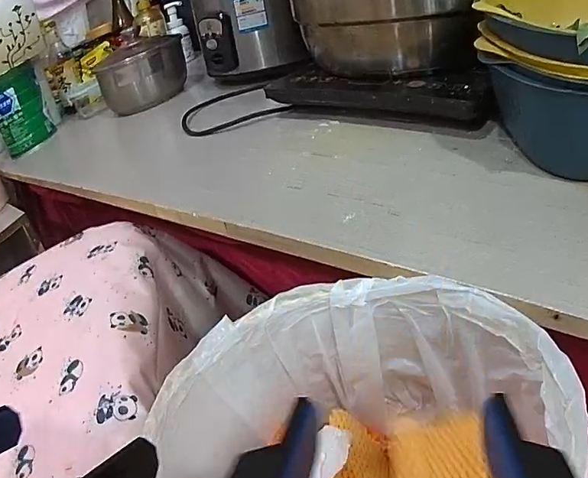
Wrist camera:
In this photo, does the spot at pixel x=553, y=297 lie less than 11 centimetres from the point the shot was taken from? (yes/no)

No

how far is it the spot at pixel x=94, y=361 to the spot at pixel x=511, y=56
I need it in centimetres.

I'd say 40.4 centimetres.

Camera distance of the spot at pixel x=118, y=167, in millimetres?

616 millimetres, roughly.

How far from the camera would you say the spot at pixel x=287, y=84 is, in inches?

Its depth is about 22.9 inches.

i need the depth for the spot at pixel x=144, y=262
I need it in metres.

Around 0.466 metres.

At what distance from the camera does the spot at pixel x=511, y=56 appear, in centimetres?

Approximately 32.6 centimetres.

